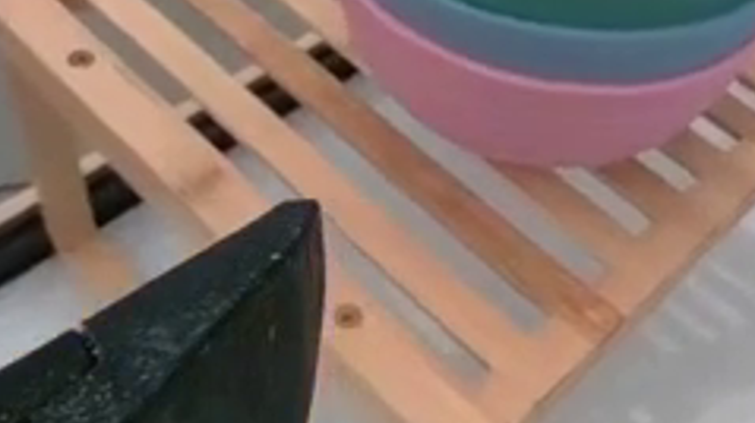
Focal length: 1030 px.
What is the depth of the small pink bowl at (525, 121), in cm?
31.5
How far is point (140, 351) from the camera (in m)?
0.07
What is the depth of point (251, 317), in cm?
8.1
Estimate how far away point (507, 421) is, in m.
0.28
